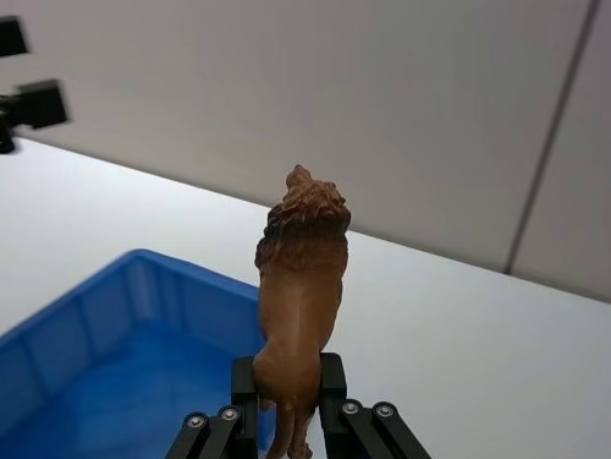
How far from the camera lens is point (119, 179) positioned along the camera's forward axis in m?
0.640

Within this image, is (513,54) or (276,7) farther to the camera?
(276,7)

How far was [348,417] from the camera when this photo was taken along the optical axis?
0.474 feet

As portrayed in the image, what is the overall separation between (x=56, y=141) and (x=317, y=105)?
474 mm

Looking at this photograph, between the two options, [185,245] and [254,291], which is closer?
[254,291]

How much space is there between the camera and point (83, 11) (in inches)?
24.45

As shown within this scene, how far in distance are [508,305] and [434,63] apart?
238 mm

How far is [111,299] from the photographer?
37.1 cm

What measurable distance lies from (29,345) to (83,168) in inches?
16.07

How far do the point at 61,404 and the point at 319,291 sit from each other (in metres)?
0.269

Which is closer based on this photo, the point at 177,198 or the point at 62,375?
the point at 62,375

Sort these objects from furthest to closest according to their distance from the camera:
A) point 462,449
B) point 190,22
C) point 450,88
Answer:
point 190,22 → point 450,88 → point 462,449

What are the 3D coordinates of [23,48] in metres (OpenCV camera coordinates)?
(-0.152, -0.098, 0.252)

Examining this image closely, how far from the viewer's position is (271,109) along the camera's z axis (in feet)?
1.855

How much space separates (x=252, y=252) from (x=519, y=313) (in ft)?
0.880

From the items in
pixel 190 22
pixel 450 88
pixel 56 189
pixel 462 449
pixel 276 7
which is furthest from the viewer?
pixel 56 189

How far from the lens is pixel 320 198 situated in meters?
0.164

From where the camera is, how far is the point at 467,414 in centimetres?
35.8

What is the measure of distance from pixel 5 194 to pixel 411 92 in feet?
1.684

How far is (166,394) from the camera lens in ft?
1.145

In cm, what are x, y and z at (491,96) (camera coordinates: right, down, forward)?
(16.8, -12.0, 45.2)

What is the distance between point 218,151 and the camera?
62.5 centimetres

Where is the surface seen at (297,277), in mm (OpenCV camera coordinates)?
(-3, 16, 164)
